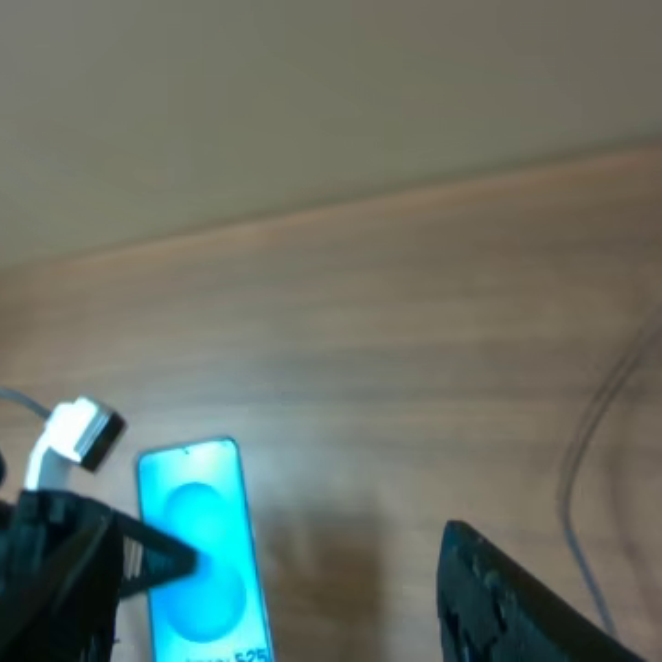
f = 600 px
planar gripper move to the phone: 4.3 cm to the left / 23.2 cm down
the phone ahead of fingertips along the approach axis: 18.0 cm
